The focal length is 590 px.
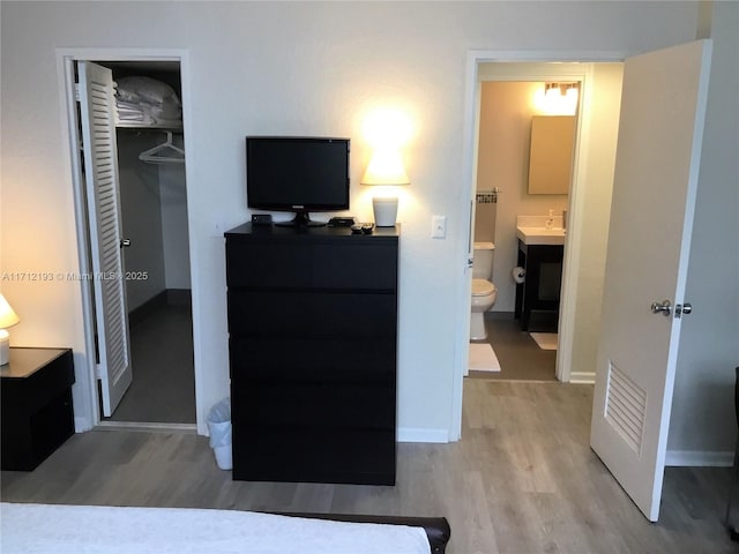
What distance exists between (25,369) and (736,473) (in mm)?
3210

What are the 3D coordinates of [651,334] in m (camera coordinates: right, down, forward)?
(1.17, 0.24, 2.45)

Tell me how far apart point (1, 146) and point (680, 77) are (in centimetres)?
311

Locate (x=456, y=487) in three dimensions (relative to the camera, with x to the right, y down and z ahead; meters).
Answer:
(0.41, 0.99, 2.77)

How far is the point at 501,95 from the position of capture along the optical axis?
16.3ft

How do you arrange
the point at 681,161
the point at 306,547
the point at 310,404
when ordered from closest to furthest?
the point at 306,547 → the point at 681,161 → the point at 310,404

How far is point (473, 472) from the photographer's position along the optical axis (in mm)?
2908

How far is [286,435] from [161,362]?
6.11 feet

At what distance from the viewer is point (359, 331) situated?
266cm

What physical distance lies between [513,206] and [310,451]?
318 centimetres

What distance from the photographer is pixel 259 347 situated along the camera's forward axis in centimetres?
269

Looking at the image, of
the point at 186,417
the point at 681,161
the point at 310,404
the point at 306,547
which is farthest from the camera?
the point at 186,417

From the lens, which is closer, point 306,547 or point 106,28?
point 306,547

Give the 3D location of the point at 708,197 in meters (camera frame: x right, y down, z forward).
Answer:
(1.56, -0.36, 2.72)

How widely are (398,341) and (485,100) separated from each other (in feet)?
9.04

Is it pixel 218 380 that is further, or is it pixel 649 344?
pixel 218 380

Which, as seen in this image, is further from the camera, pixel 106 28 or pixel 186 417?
pixel 186 417

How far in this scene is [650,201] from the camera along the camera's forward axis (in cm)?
247

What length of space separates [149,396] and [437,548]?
2618mm

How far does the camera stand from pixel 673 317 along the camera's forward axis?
7.50ft

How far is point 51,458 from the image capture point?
3002 millimetres

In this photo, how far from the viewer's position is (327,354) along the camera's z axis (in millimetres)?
2684

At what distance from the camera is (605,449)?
2928 mm
